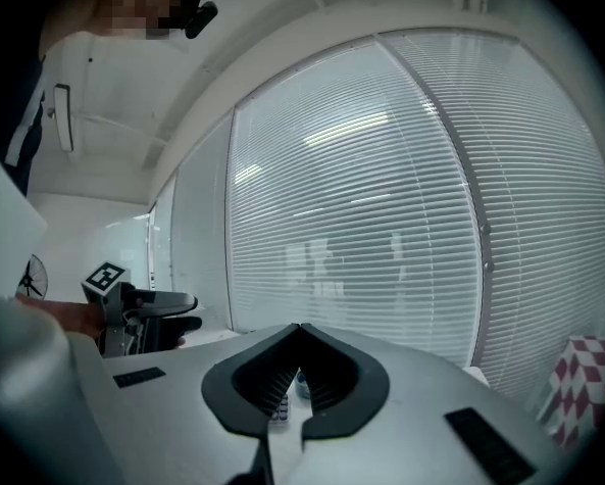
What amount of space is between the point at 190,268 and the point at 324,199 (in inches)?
41.63

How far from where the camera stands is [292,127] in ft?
1.99

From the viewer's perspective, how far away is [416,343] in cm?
37.2

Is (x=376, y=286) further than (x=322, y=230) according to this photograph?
No

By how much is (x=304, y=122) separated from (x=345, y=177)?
34.2cm

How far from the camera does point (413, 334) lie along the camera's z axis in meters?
0.38

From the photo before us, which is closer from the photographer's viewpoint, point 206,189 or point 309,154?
point 309,154

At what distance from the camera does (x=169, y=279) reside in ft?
3.98

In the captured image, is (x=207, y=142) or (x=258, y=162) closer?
(x=258, y=162)

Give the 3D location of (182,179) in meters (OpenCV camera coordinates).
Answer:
(-1.078, -0.569, 1.129)

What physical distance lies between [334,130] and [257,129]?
44.6 cm

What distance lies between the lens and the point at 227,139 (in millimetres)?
834

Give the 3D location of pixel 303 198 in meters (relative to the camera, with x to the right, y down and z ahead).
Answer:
(0.003, -0.167, 0.572)

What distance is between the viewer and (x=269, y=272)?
25.09 inches

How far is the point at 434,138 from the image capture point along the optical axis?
0.35 m

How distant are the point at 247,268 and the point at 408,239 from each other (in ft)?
2.17

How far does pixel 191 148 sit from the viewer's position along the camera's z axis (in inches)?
43.31

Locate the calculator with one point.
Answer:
[281,409]
